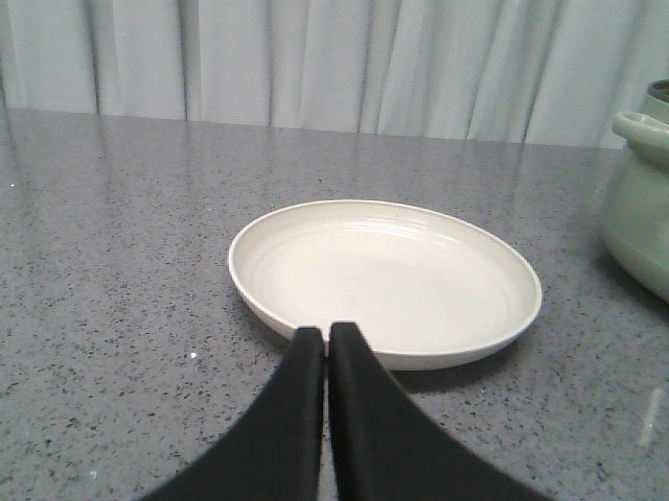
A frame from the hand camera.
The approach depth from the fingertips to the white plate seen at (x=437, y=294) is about 7.8 inches.
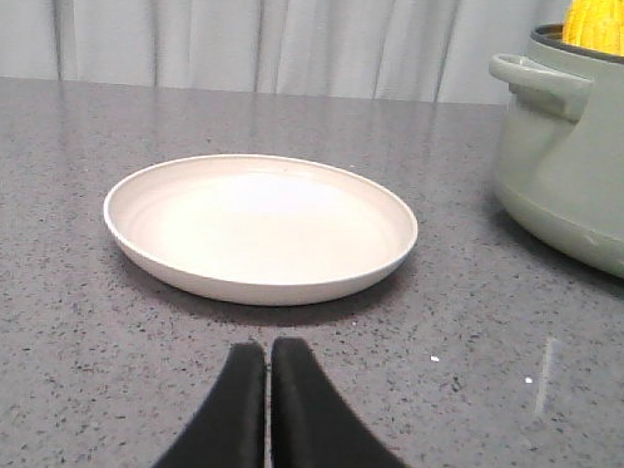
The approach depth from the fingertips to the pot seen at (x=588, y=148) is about 9.9 inches.
